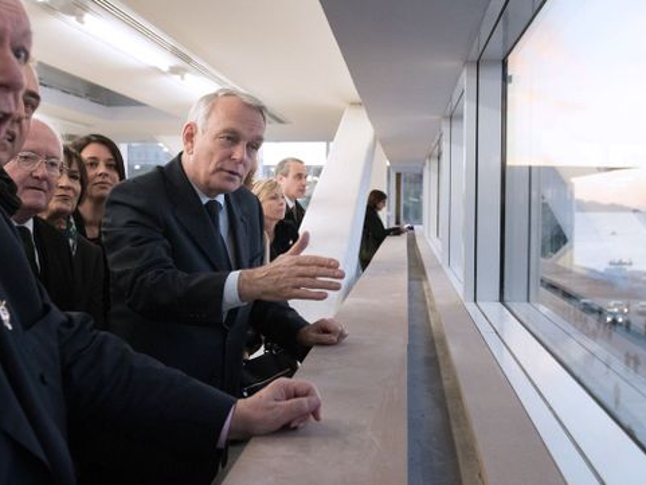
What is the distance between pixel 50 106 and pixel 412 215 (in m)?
11.3

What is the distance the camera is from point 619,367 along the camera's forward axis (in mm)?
1795

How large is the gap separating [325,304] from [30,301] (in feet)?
12.8

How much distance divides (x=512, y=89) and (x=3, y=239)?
3.06 metres

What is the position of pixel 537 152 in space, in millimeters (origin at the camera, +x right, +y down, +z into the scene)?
(1146, -480, 3059)

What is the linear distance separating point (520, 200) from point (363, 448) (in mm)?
2625

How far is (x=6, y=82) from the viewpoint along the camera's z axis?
879mm

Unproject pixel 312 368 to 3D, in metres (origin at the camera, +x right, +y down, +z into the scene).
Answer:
(-0.03, 0.40, 1.87)

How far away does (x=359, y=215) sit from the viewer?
7.70 m

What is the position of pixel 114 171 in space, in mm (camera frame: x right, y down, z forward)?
(-1046, -361, 3118)

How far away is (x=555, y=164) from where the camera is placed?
274 centimetres

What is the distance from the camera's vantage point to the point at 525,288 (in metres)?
3.46

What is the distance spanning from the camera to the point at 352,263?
22.7 ft

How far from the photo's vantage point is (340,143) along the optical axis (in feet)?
26.6

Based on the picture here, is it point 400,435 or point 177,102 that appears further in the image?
point 177,102

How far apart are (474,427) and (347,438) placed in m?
0.44

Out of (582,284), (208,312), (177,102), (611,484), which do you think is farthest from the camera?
(177,102)

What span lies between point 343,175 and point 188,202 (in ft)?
19.7

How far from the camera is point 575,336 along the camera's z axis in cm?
237

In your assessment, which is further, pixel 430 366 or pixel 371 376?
pixel 430 366

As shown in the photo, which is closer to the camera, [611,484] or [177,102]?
[611,484]

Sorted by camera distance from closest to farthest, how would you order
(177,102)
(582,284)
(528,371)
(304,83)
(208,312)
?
(208,312)
(528,371)
(582,284)
(304,83)
(177,102)

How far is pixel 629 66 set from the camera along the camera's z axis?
5.71 feet
